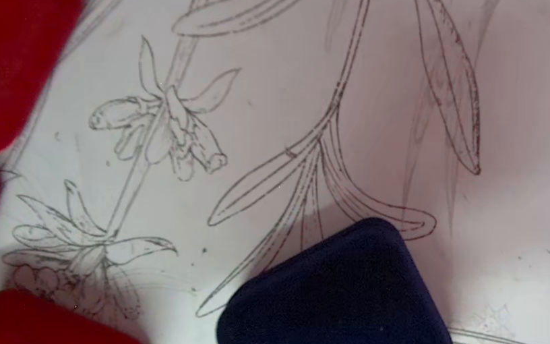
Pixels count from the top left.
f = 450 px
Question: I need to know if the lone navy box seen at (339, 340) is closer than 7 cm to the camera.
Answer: no

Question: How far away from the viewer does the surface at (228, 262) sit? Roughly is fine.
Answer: I'd estimate 15 cm.

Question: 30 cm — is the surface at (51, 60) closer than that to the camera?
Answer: yes

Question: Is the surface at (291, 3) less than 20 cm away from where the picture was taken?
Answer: yes

